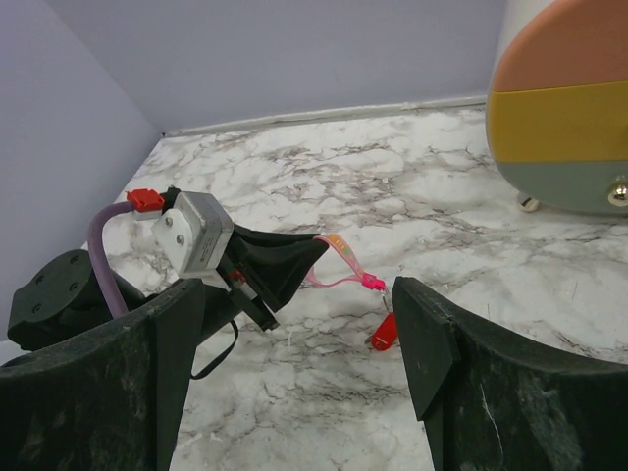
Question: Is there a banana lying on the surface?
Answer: No, there isn't one.

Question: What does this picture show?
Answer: A black and grey device with a curved purple piece rests on a pale veined surface near dark gripper fingers, with a rounded, colour-banded object at the upper right.

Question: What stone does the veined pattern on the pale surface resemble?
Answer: Marble

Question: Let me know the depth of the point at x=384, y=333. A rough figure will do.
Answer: 42 cm

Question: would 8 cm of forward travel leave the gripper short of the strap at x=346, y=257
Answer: yes

